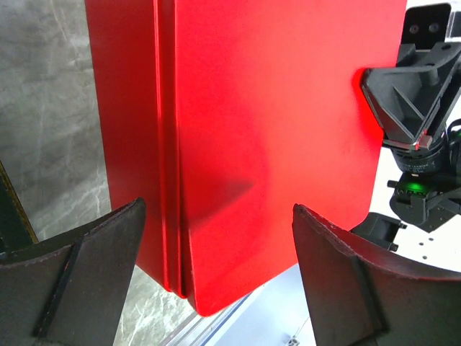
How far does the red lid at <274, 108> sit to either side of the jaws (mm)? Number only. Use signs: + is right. 30
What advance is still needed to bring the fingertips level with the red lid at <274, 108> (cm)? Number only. 4.5
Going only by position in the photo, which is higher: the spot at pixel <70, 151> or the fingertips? the spot at pixel <70, 151>
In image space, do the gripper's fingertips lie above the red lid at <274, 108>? no
